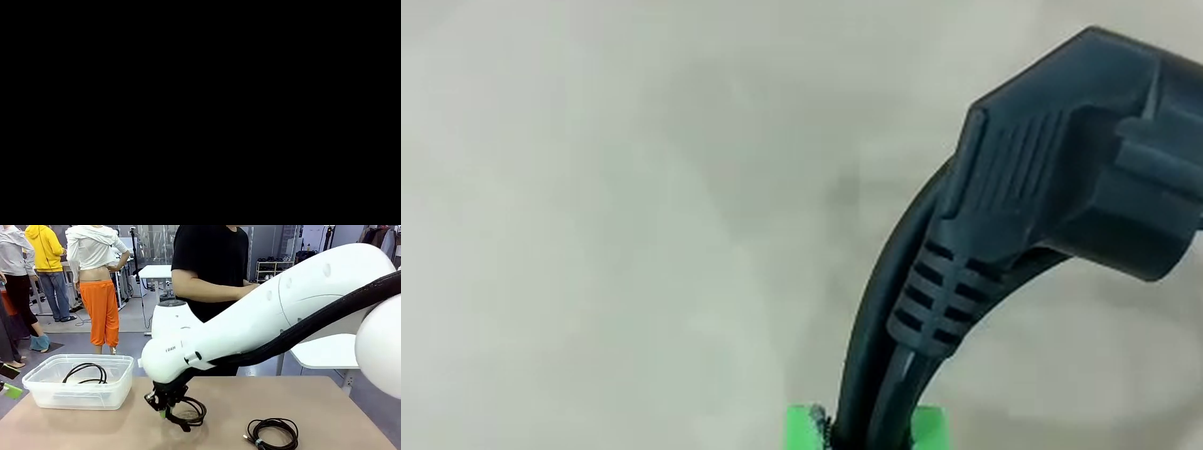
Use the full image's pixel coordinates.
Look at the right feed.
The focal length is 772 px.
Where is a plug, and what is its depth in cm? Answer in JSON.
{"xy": [1094, 161], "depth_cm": 10.7}
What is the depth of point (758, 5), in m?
0.18
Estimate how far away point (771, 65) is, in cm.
18.1
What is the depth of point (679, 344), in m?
0.20
